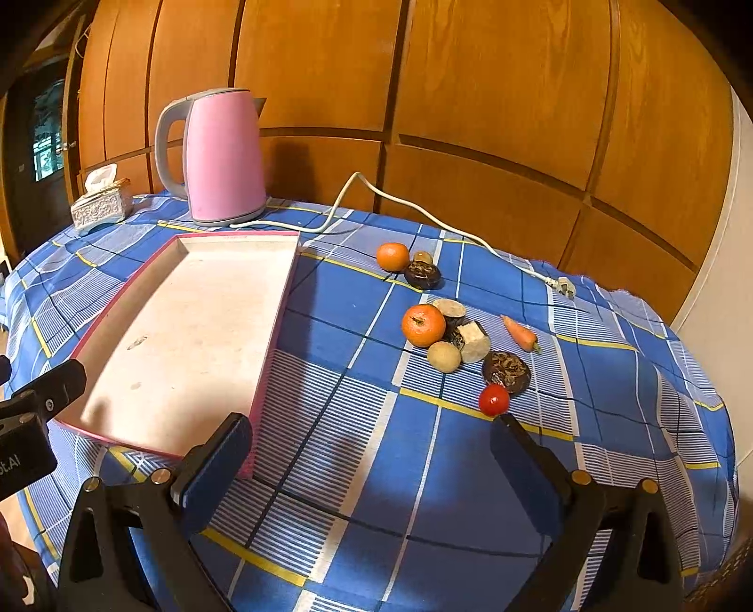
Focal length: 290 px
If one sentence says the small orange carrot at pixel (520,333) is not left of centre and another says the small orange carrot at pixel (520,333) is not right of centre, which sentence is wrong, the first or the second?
The second

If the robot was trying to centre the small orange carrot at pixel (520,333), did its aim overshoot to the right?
No

